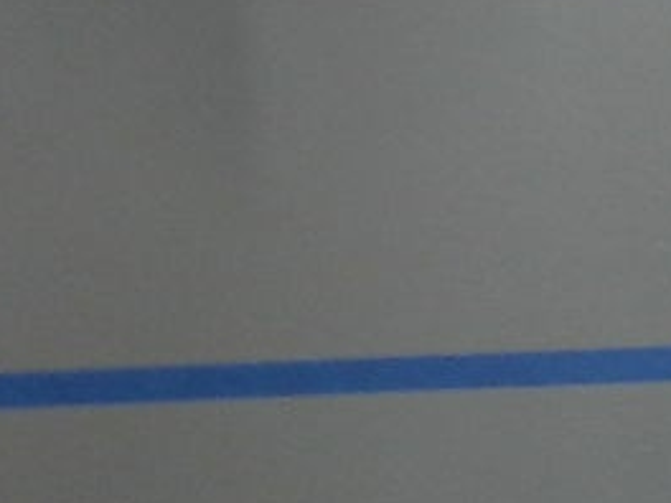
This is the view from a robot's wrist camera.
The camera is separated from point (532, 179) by 13.4in.
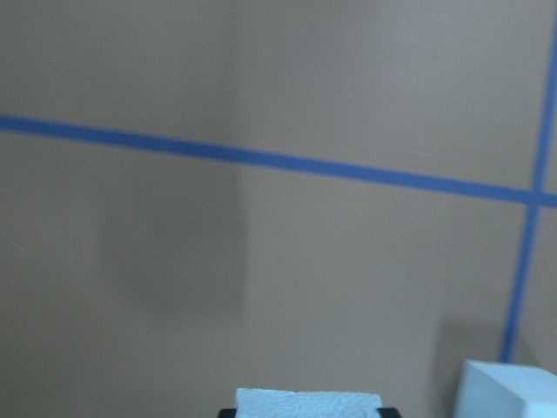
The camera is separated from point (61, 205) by 10.0in.
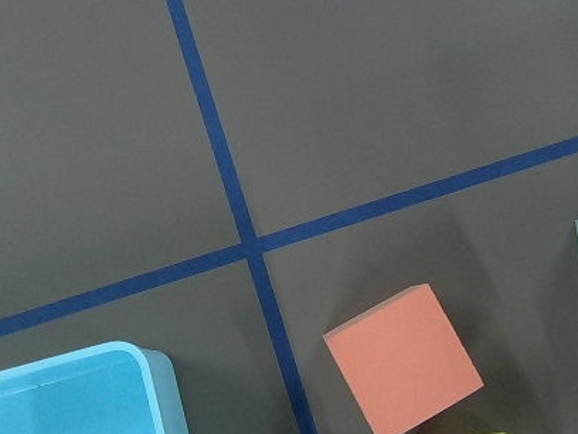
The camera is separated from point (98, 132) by 16.4in.
